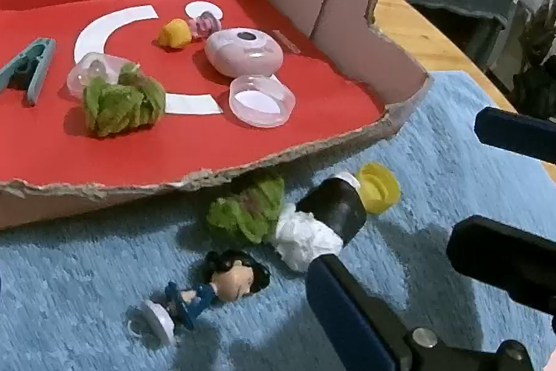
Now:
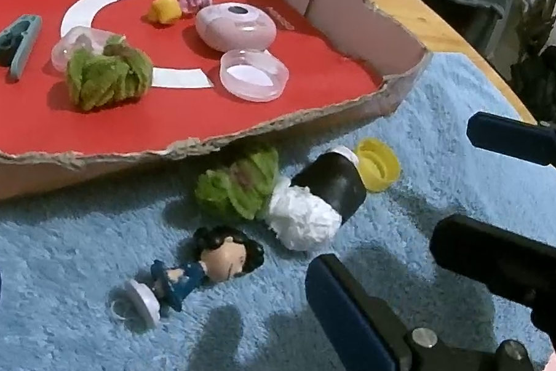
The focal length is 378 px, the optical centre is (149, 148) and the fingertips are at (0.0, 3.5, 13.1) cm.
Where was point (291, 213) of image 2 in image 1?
[295, 237]
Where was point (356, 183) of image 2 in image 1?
[357, 207]
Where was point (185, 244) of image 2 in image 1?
[196, 266]
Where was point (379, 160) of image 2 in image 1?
[380, 183]
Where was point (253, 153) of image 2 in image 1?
[261, 181]
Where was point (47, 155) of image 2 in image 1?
[71, 186]
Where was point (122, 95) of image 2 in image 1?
[137, 122]
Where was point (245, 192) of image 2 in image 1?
[253, 218]
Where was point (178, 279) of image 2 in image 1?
[190, 300]
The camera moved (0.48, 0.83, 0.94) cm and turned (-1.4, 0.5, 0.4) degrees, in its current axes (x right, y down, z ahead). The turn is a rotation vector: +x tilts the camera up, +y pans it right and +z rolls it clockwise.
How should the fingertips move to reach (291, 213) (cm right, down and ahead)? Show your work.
Same point in image 1: (295, 237)
Lens distortion: too large to triangulate
Depth ≈ 14.5 cm
Right of the camera ≈ 5.8 cm
Down from the camera ≈ 2.6 cm
Offset = (right, down, depth) - fingertips = (5.8, 2.6, 14.5) - (0.0, 3.5, 13.1) = (5.8, -0.9, 1.4) cm
Is that point where the fingertips would close? no
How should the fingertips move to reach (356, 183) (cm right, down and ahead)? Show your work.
Same point in image 1: (357, 207)
Lens distortion: too large to triangulate
Depth ≈ 15.9 cm
Right of the camera ≈ 9.8 cm
Down from the camera ≈ 1.6 cm
Offset = (right, down, depth) - fingertips = (9.8, 1.6, 15.9) - (0.0, 3.5, 13.1) = (9.8, -1.9, 2.8) cm
Is that point where the fingertips would close? no
